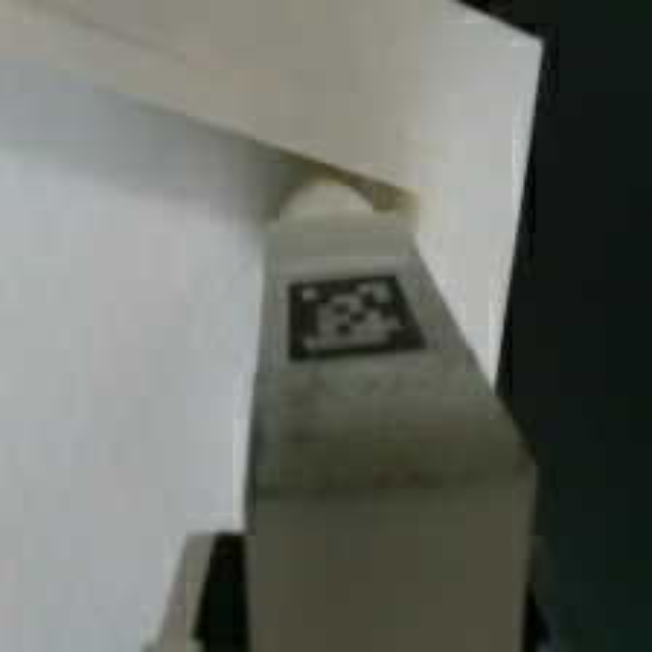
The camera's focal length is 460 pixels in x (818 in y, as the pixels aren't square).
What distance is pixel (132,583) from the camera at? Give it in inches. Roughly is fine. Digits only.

6

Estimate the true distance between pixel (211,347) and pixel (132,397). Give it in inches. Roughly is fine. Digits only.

1

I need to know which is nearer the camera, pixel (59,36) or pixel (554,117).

pixel (59,36)

